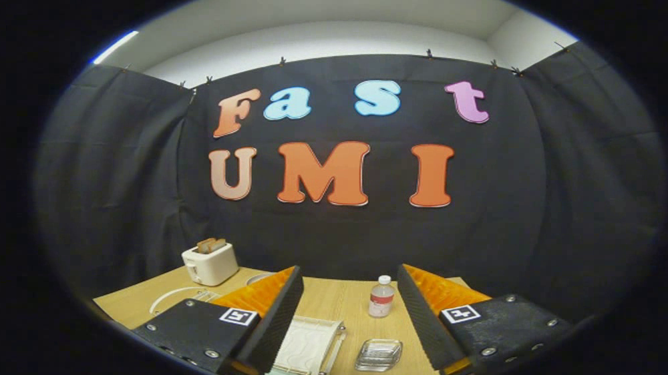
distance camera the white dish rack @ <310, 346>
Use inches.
15.3in

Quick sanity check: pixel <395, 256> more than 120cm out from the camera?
nope

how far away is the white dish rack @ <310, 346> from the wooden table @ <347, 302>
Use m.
0.275m

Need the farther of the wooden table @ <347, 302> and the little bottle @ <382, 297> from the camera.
the wooden table

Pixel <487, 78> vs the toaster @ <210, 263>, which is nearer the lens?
the toaster @ <210, 263>

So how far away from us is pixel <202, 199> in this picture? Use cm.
108.2cm

